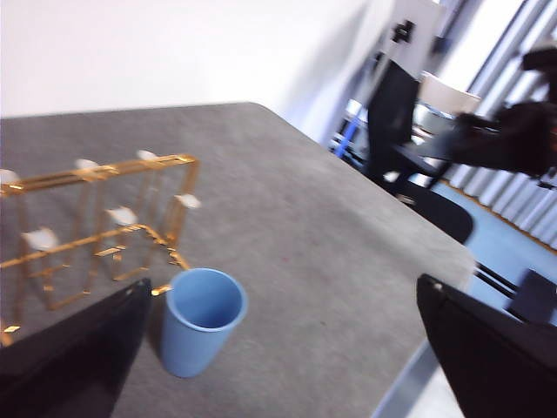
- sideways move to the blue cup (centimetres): 9.3 left
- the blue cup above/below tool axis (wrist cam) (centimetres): 19.1 down
